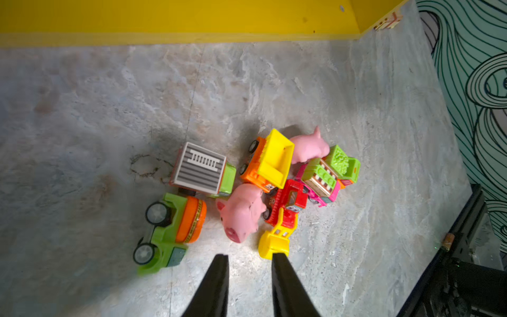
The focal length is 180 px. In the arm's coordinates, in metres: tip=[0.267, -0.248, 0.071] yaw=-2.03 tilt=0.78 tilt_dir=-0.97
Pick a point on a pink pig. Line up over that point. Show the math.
Pink pig: pixel (242, 209)
Spot straight below the gripper: (217, 238)
Offset right in the image ≈ 0.006 m
Offset up in the image ≈ 0.024 m
Image right, in the arm's axes = (cos(yaw), sin(yaw)) = (cos(-2.03), sin(-2.03)) = (-0.443, -0.896)
Image up, in the arm's axes = (-sin(yaw), cos(yaw)) = (0.896, -0.443)
Move = offset right × image right + offset up × image up = 0.006 × (-0.443, -0.896) + 0.024 × (0.896, -0.443) = (0.019, -0.016) m
Goal = tip + move = (0.267, -0.248) + (0.019, -0.016) = (0.286, -0.264) m
Length of the move = √(0.019² + (-0.016)²) = 0.025 m
Lined up before the move (within 0.02 m)? 0.025 ≥ 0.02, so no
